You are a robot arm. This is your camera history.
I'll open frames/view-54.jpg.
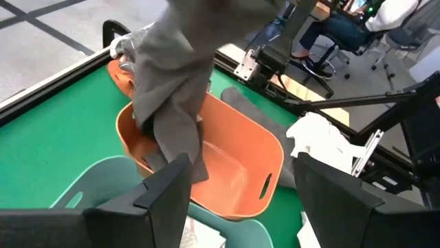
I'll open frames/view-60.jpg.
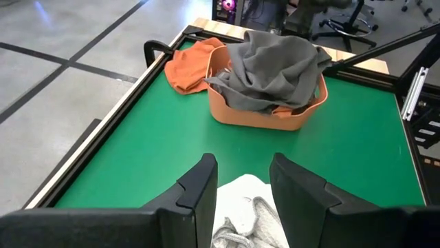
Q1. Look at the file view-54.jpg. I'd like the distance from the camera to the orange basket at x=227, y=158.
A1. It's roughly 0.520 metres from the lens.

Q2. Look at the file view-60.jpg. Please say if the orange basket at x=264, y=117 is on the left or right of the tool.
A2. Looks like right.

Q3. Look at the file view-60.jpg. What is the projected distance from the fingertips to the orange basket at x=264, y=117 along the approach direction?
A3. Approximately 0.409 metres.

